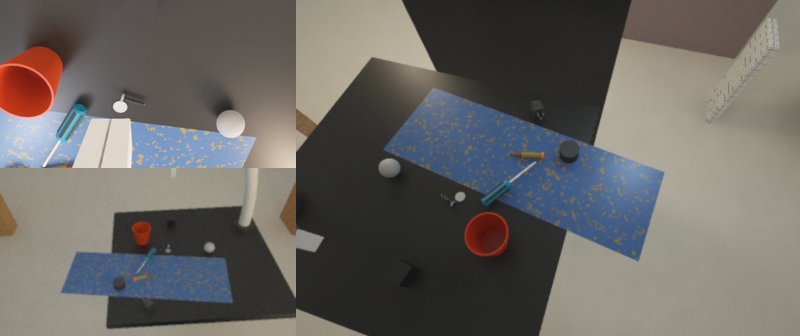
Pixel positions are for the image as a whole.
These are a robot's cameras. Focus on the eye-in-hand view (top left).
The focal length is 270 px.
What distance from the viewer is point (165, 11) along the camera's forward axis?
36.7cm

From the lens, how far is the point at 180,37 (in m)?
0.385

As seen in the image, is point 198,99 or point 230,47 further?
point 198,99

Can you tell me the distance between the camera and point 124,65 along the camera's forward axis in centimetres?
40.9

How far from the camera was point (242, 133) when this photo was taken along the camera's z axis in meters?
0.475

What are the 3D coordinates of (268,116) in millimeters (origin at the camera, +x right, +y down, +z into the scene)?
(206, 56, 455)

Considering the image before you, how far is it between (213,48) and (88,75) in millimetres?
192

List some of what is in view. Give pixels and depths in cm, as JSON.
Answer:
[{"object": "ball", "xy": [230, 124], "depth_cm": 41.4}, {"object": "bolt", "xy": [130, 99], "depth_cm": 43.1}, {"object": "cup", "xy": [25, 84], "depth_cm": 40.0}, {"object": "screwdriver", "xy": [68, 127], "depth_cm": 44.2}, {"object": "coin", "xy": [120, 106], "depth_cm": 44.7}]

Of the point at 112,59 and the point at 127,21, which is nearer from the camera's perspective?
the point at 127,21

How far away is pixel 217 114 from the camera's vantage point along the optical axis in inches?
17.87

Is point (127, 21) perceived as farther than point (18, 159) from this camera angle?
No

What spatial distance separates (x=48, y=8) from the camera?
1.207 feet

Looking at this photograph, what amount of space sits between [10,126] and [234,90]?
38.4 cm

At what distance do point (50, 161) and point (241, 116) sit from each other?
358 millimetres

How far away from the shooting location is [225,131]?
0.420 m

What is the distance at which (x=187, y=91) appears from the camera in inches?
17.00

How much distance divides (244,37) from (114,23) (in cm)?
18.6

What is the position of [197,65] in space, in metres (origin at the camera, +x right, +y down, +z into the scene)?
(0.075, -0.029, 0.407)
